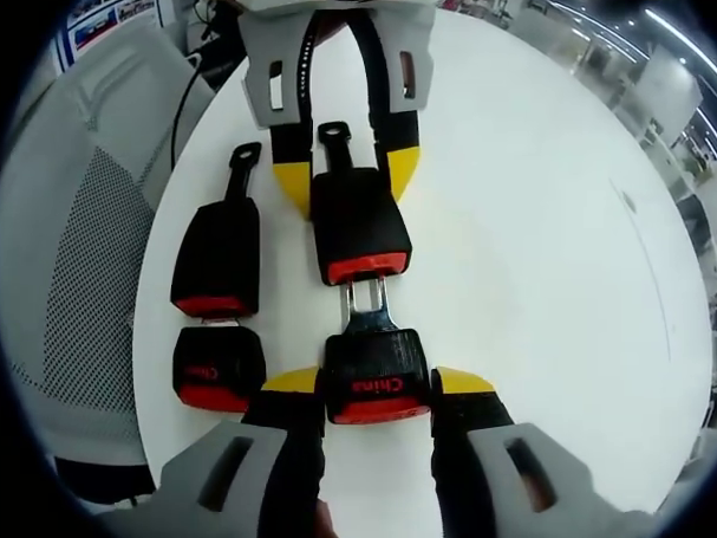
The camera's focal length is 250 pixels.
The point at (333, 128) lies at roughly 18.8 centimeters from the camera.
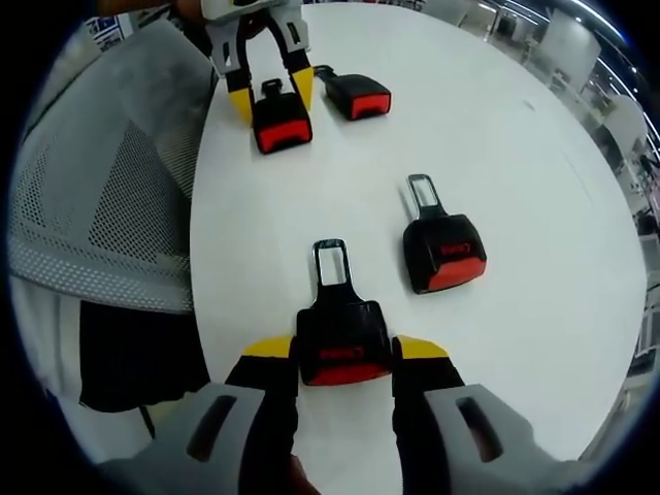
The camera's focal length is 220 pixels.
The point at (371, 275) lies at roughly 14.6 centimeters from the camera.
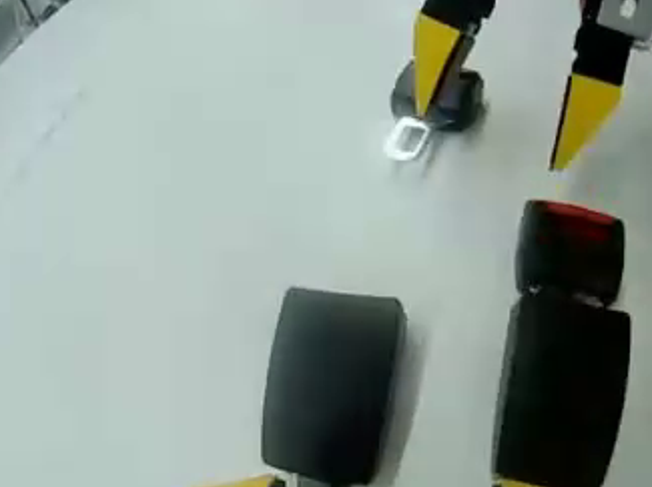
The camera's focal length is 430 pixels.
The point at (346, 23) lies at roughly 32.3 centimeters from the camera.
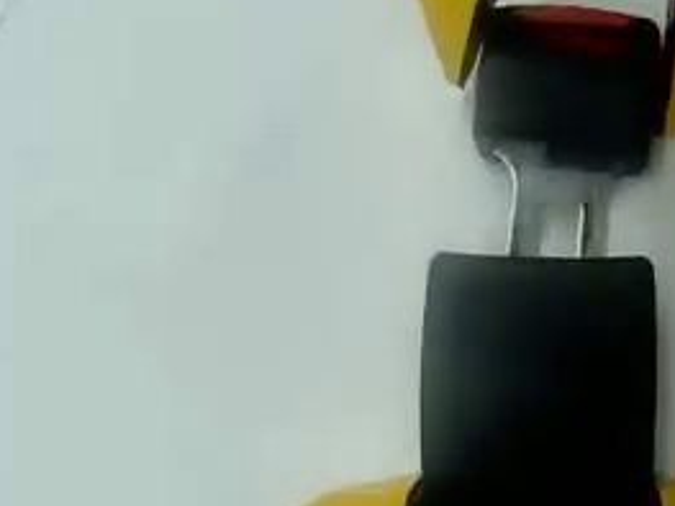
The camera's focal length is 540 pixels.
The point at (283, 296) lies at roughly 15.1 centimeters from the camera.
